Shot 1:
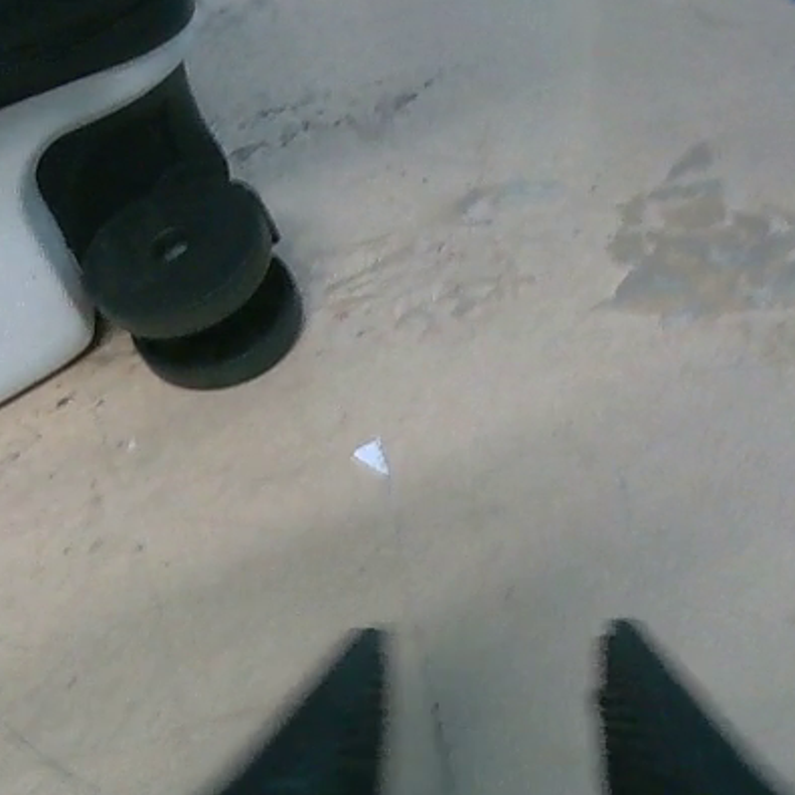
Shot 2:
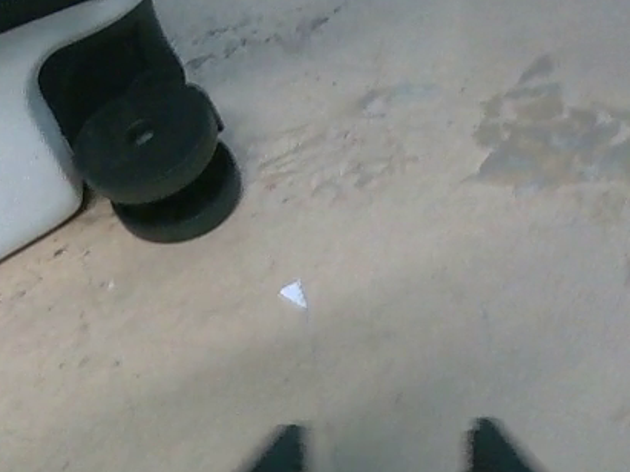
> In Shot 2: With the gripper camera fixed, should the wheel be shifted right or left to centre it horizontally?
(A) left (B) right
(B)
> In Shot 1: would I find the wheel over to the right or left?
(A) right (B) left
(B)
